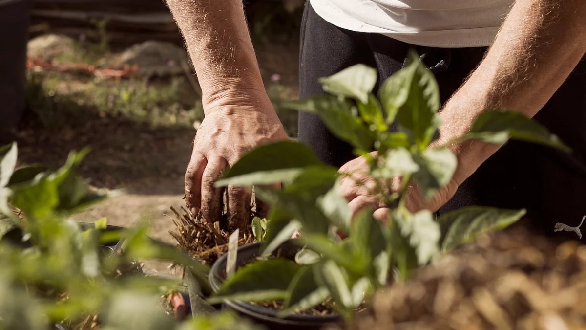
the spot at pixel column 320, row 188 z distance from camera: 27.9 inches
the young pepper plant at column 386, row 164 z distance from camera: 27.1 inches
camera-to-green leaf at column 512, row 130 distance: 27.1 inches
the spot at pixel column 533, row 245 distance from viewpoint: 26.5 inches
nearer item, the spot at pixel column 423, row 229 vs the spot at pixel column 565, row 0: the spot at pixel column 423, row 229
